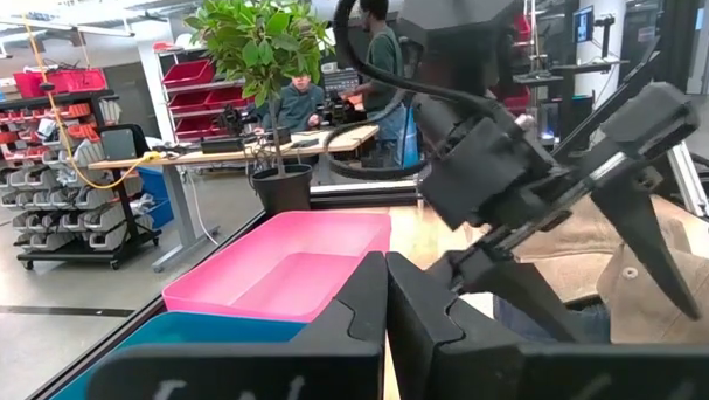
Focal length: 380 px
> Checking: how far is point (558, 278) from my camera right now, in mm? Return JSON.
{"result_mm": 422}
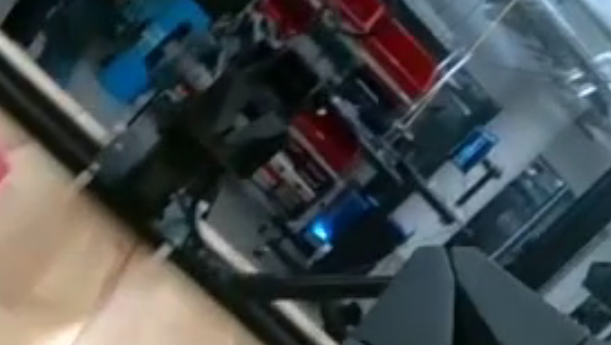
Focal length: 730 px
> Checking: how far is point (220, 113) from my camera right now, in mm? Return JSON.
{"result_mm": 569}
